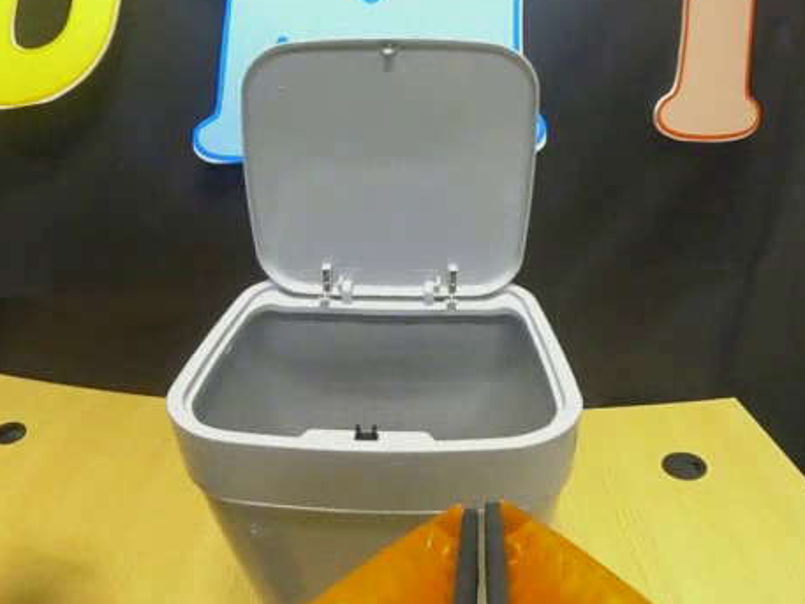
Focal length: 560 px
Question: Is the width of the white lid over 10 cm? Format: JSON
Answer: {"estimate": true}

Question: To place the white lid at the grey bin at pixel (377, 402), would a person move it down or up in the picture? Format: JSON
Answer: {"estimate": "down"}

